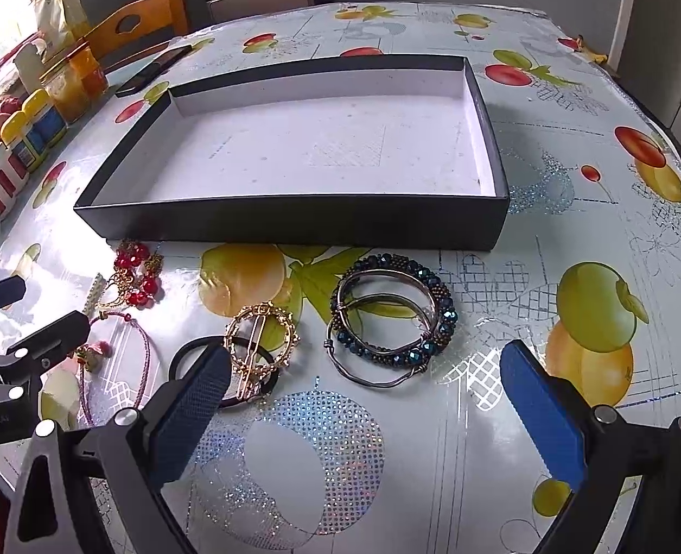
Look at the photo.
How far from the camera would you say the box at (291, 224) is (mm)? It's about 172 mm away.
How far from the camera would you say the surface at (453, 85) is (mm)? It's about 236 mm away.
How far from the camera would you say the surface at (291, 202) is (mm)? It's about 156 mm away.
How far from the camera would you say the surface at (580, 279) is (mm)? It's about 149 mm away.
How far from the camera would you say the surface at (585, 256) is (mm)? It's about 154 mm away.
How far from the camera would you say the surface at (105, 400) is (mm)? It's about 155 mm away.
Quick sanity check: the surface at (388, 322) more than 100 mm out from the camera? yes
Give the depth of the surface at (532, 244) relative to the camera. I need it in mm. I'd say 165 mm.
